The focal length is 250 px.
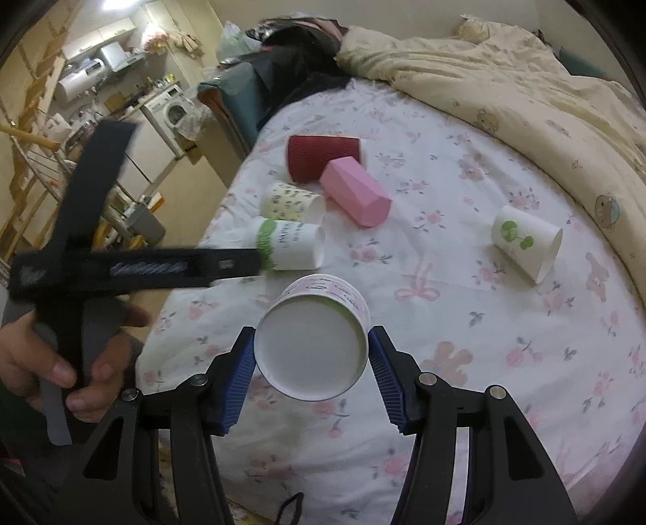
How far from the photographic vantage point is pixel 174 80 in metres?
1.95

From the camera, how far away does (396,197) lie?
33.7cm

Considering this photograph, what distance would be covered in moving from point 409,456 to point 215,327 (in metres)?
0.26

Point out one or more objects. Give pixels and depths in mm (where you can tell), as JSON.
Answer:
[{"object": "red ribbed cup", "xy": [321, 158], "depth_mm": 355}, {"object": "cream duvet", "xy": [525, 89]}, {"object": "sheet", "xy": [464, 259], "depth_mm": 253}, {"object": "pink cup", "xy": [355, 192], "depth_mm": 296}, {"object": "green-banded cup", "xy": [291, 244], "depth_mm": 269}, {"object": "small flowered cup", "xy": [291, 202], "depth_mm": 309}]

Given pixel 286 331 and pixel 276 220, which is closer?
pixel 286 331

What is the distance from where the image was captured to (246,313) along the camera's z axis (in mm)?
293

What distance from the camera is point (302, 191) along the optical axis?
31.7 centimetres

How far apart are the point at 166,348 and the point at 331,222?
28.4 centimetres

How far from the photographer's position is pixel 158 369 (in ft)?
0.85

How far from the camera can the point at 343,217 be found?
13.36 inches

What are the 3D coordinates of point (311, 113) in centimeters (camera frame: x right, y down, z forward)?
(-0.3, -40.3, 55.7)

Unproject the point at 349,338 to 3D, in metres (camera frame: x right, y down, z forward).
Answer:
(0.015, 0.029, 0.099)

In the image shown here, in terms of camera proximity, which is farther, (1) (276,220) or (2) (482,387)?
(1) (276,220)

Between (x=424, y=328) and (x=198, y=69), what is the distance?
342.8 centimetres

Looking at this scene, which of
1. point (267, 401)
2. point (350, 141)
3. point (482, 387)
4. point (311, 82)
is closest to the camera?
point (482, 387)

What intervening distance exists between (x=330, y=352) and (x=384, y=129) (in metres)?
0.50

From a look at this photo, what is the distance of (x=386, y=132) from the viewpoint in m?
0.44

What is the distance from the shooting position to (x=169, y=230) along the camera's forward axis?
4.765ft
